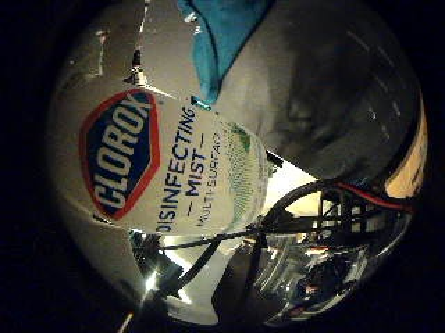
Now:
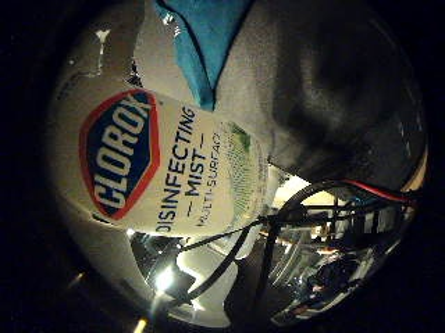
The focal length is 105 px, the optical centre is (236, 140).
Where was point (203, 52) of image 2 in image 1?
[218, 50]
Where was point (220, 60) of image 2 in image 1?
[230, 58]
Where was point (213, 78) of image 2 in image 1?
[222, 71]
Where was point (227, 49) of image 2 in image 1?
[237, 51]
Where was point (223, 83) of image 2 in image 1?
[228, 77]
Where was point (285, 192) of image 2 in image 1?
[270, 197]
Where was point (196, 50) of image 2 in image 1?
[212, 49]
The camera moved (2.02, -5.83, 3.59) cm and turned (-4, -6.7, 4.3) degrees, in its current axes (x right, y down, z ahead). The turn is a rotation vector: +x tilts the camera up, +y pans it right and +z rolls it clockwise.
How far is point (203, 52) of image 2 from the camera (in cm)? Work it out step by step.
Match in image 1: (218, 50)
Lens distortion: too large to triangulate
Estimated depth ≈ 13.6 cm
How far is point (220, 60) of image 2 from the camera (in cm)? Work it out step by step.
Match in image 1: (230, 58)
Lens distortion: too large to triangulate
Estimated depth ≈ 13.4 cm
